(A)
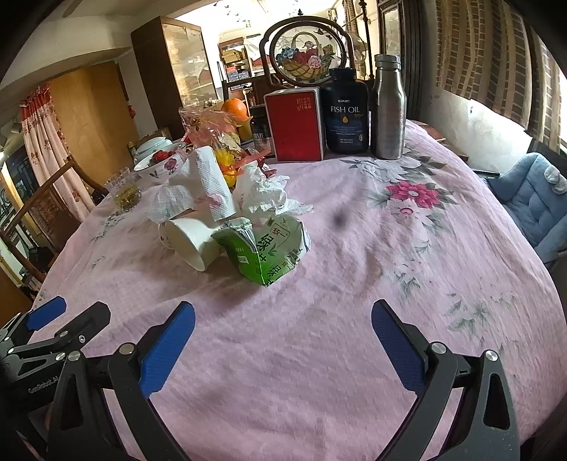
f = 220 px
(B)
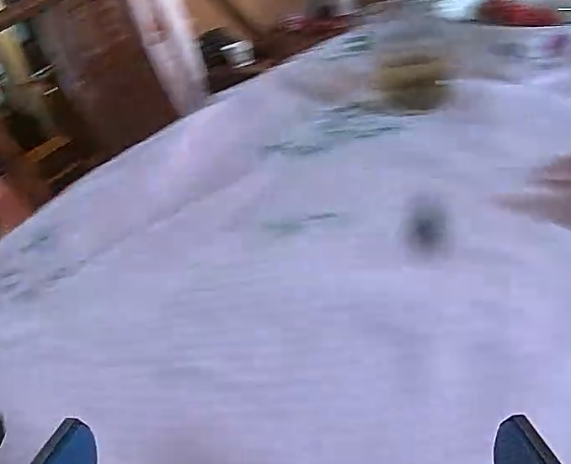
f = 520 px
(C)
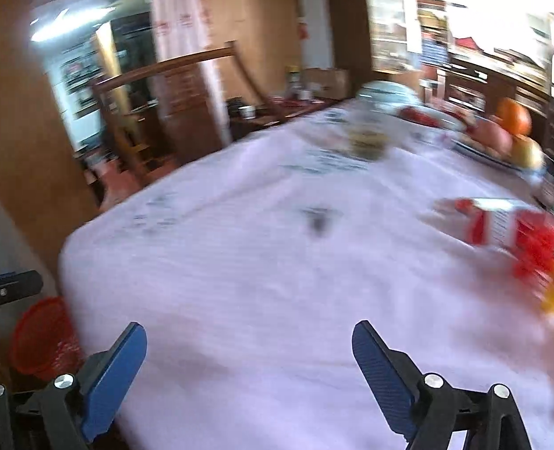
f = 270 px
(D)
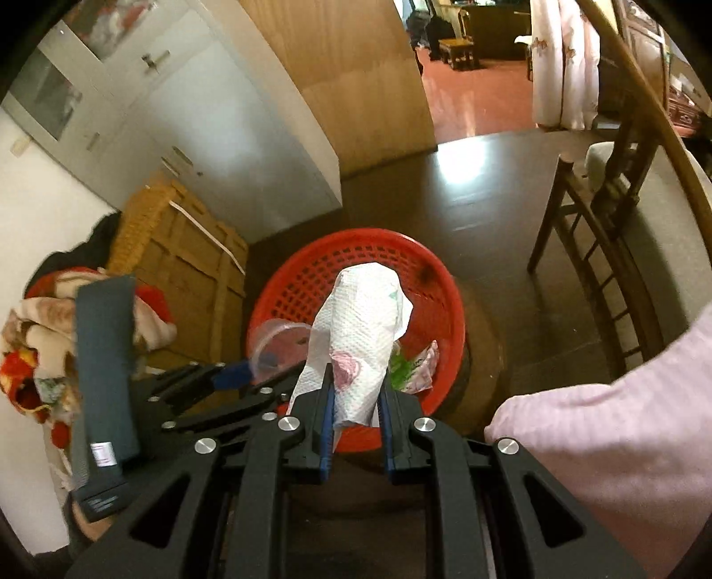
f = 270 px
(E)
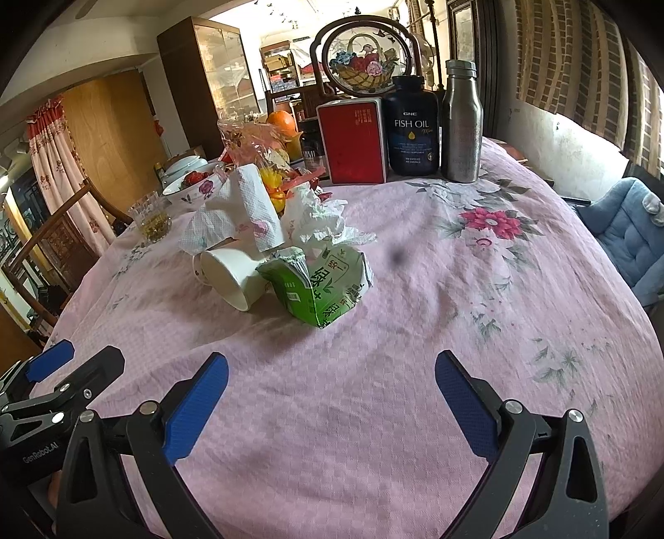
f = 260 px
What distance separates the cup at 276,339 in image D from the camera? 0.19 meters
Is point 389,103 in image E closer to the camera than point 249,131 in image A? Yes
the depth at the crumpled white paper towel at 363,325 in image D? 0.11 meters
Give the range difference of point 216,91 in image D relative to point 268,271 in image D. -0.53 meters
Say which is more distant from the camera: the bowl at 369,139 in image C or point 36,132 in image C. Point 36,132 in image C
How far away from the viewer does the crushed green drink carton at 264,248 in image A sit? 0.22 meters
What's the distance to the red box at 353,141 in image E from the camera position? 0.36 meters
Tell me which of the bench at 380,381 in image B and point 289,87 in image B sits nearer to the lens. The bench at 380,381 in image B
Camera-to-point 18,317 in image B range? 0.29 meters
